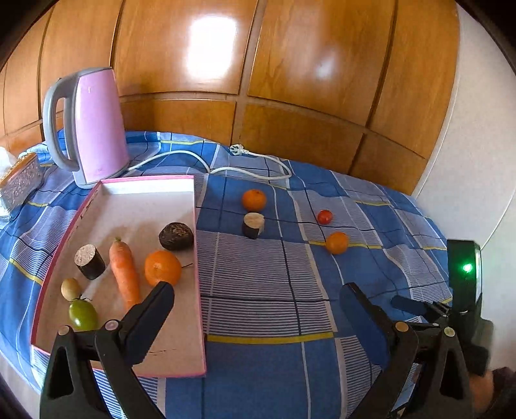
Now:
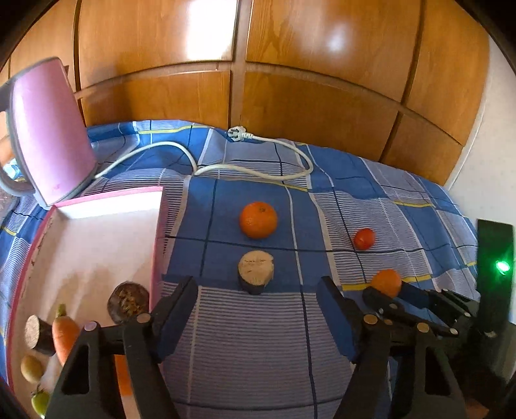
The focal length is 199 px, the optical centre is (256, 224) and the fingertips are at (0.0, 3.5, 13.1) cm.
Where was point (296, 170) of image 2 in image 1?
[279, 174]
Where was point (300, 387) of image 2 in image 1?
[283, 288]
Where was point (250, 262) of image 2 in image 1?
[250, 217]
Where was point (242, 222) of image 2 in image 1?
[243, 201]
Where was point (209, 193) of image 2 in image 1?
[221, 184]
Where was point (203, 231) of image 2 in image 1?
[218, 205]
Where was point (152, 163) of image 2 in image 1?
[176, 163]
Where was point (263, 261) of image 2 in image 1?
[258, 217]
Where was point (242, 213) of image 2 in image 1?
[243, 196]
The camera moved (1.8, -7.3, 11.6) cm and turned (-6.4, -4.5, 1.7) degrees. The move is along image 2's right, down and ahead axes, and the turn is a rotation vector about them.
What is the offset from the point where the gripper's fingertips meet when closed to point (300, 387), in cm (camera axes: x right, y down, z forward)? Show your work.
In image 1: (283, 288)
Lens distortion: too large to triangulate
Depth ≈ 11.1 cm
Right of the camera ≈ 3.3 cm
Down from the camera ≈ 12.4 cm
From the fingertips = (right, down, depth) − fingertips = (3.3, 12.4, 11.1) − (0.0, 3.5, 13.1) = (3.3, 8.9, -2.0) cm
If I closed now, would that point be between the fingertips? no
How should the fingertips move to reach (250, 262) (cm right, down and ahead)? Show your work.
In image 1: (250, 217)
Lens distortion: small
Corrected for the turn = (250, 217) rotated by (6.4, 4.5, -1.7) degrees = (265, 194)
Parallax in y = 194 − 262 = -68 px
Pixels from centre = 194 − 224 = -30 px
Depth = (focal length × move down − pixels from centre × move ahead) / parallax = (199 × (-7.3) − (-30) × 11.6) / (-68) = (-1452.7 − (-348)) / (-68) = -1104.7 / (-68) = 16.2 cm
Right of the camera = (x − centre x) × depth / focal length = (250 − 256) × 16.2 / 199 = -0.5 cm
Down from the camera = (y − centre y) × depth / focal length = (262 − 224) × 16.2 / 199 = 3.1 cm
From the fingertips = (right, down, depth) − fingertips = (-0.5, 3.1, 16.2) − (0.0, 3.5, 13.1) = (-0.5, -0.4, 3.1) cm
If I closed now, would that point be between the fingertips? no
